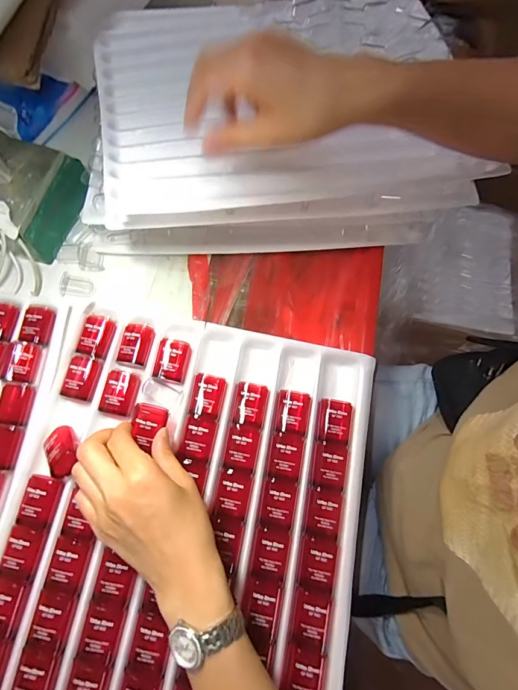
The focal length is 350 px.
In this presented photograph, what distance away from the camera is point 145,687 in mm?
257

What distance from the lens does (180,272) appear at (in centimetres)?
42.1

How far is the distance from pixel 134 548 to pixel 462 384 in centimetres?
34.7

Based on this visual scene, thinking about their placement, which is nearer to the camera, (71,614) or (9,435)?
(71,614)

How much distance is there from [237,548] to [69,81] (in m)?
0.58

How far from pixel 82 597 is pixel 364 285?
41.6 centimetres

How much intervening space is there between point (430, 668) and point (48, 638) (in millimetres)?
359

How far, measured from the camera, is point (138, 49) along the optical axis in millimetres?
400

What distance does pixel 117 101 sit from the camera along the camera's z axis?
0.37 m

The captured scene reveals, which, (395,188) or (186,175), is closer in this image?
(186,175)

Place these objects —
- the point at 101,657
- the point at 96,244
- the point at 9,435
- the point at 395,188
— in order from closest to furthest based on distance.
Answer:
the point at 101,657, the point at 9,435, the point at 395,188, the point at 96,244

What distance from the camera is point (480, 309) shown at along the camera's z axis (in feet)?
2.70

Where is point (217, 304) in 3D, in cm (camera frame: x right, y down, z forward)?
(-5.1, -4.7, 41.3)

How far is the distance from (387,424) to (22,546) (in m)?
0.40

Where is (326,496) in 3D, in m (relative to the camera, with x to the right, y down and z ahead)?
(0.058, 0.135, 0.310)

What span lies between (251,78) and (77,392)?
290 mm

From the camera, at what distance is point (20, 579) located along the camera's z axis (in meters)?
0.27

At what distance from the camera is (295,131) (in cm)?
26.4

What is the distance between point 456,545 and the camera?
0.29m

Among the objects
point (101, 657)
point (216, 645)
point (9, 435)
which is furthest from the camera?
point (9, 435)

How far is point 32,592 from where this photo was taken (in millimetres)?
273

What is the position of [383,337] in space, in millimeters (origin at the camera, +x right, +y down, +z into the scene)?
(255, -14, 749)

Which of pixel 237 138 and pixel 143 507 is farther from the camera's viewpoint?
pixel 237 138
